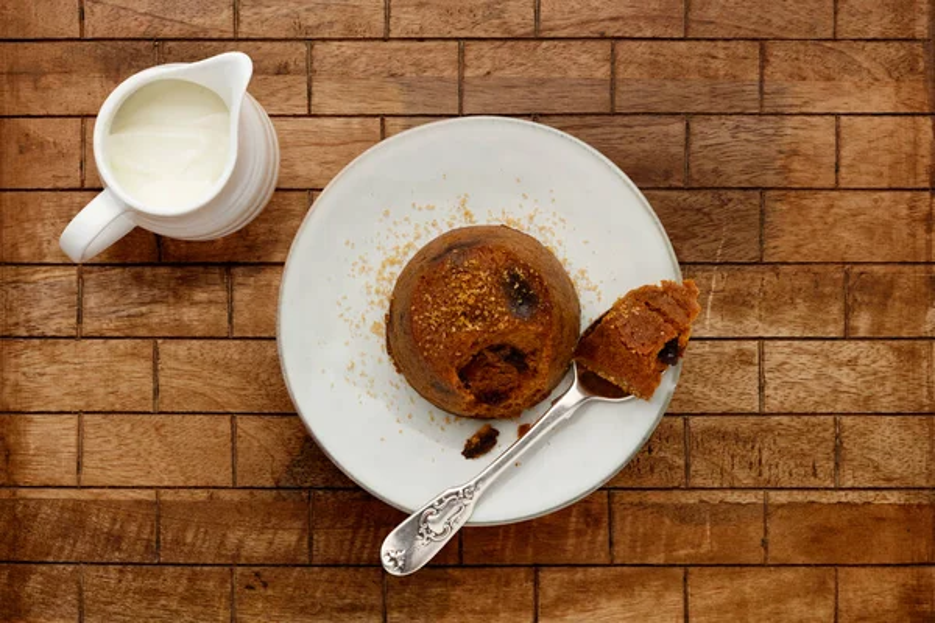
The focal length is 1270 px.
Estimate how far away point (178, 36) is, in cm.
61.3
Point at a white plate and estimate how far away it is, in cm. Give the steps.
Location: (365, 276)
Endpoints: (374, 494), (536, 123)
Size in the image = √((536 − 374)² + (494 − 123)²) = 405 px
Physical size ≈ 18.1 cm
Depth = focal length × physical size / size in the image = 1270 × 18.1 / 405 = 56.8 cm
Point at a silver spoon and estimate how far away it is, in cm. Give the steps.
Location: (468, 494)
Endpoints: (384, 566), (602, 379)
Size in the image = √((602 − 384)² + (566 − 379)²) = 287 px
Physical size ≈ 12.7 cm
Depth = focal length × physical size / size in the image = 1270 × 12.7 / 287 = 56.2 cm
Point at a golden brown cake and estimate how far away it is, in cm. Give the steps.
Location: (483, 321)
Endpoints: (419, 393), (547, 249)
Size in the image = √((547 − 419)² + (393 − 249)²) = 193 px
Physical size ≈ 8.2 cm
Depth = focal length × physical size / size in the image = 1270 × 8.2 / 193 = 54.0 cm
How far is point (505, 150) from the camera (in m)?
0.564
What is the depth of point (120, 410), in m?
0.614
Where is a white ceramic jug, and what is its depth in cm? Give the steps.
Location: (225, 190)
Endpoints: (70, 257), (261, 106)
Size in the image = √((261 − 70)² + (257 − 106)²) = 243 px
Physical size ≈ 10.7 cm
Depth = focal length × physical size / size in the image = 1270 × 10.7 / 243 = 55.9 cm
